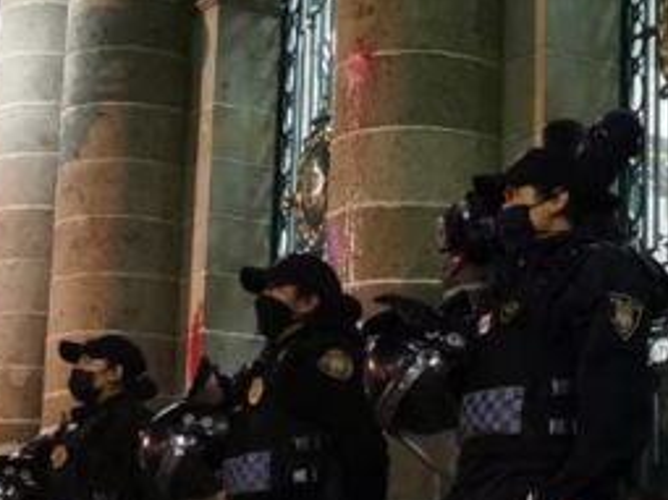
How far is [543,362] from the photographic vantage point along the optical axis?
206 inches

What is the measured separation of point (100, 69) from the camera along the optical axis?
607 inches

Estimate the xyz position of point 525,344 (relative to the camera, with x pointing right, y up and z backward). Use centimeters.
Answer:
(50, -25, -525)

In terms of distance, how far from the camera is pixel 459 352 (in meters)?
5.51

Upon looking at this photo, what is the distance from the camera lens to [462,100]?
11278mm

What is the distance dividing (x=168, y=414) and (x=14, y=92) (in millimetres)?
9927

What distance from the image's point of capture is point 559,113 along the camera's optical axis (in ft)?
37.7

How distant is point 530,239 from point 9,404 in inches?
421

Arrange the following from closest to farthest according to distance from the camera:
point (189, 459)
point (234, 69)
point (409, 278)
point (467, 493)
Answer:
point (467, 493) → point (189, 459) → point (409, 278) → point (234, 69)

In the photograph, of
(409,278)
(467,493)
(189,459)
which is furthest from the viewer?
(409,278)

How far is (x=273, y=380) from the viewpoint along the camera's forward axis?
617cm

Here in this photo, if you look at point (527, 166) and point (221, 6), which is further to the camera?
point (221, 6)

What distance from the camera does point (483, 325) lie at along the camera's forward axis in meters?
5.42

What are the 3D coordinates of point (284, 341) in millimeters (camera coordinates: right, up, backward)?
(-151, -284, -6224)

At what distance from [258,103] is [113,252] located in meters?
1.58

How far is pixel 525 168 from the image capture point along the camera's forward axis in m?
5.38

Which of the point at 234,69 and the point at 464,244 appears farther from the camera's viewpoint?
the point at 234,69

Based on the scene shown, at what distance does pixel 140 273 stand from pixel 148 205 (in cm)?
52

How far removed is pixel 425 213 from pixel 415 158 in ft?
1.04

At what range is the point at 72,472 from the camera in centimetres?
723

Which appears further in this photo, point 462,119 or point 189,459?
point 462,119

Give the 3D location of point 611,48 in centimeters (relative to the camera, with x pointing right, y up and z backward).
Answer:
(166, 121, -1184)

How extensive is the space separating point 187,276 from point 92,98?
5.01ft
